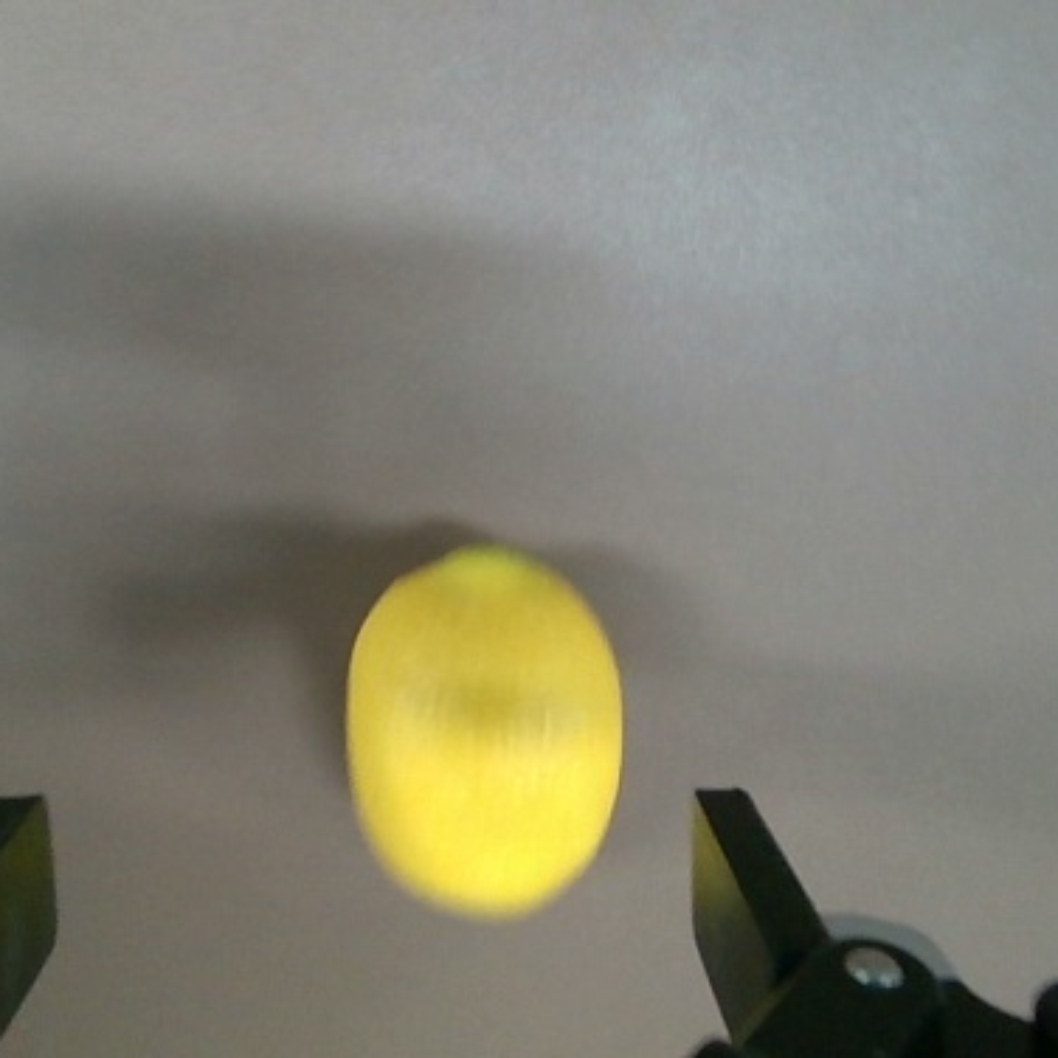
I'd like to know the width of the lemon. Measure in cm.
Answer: Approx. 5.4 cm
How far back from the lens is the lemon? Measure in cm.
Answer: Approx. 19.6 cm
